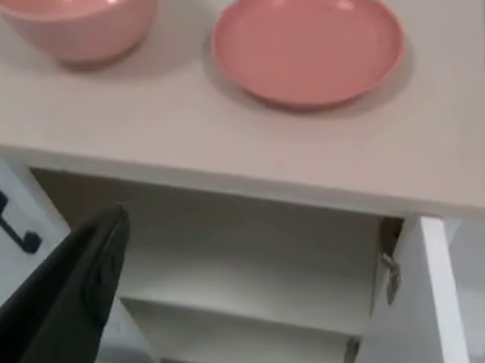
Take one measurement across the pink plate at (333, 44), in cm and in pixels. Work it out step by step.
Actual span ≈ 16.3 cm
Endpoints: (213, 44), (404, 44)
Apparent span = 404 − 213 = 191 px
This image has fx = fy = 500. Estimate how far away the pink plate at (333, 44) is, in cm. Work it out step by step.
Distance from the camera = focal length × actual span / apparent span = 500 × 16.3 / 191 = 42.7 cm
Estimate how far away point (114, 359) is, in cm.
101.1
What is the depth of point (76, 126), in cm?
40.7
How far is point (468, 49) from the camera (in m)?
0.44
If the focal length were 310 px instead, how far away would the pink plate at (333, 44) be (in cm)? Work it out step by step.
Distance from the camera = focal length × actual span / apparent span = 310 × 16.3 / 191 = 26.5 cm
